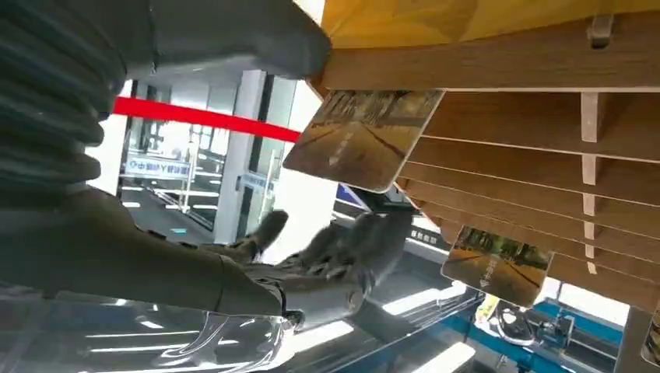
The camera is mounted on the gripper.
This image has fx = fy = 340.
The point at (473, 259) is how far from the camera in cm? No need to be exact. -> 21 cm
depth check: the point at (493, 325) vs the point at (581, 251), which is farther -> the point at (493, 325)
How much distance lies between the point at (507, 248) and the point at (581, 251), point to point in cm? No need to be exact. -> 4 cm
